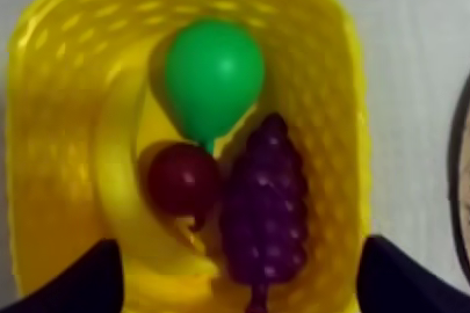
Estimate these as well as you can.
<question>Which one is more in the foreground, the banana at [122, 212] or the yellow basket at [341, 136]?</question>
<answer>The yellow basket.</answer>
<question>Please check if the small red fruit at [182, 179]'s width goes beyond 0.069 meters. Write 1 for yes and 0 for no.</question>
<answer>0</answer>
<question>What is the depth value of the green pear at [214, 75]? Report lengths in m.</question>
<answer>About 0.273 meters.</answer>
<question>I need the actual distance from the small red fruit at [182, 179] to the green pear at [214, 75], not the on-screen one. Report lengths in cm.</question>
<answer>About 6.8 centimeters.</answer>
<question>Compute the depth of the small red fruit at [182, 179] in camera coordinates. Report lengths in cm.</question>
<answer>About 28.4 centimeters.</answer>
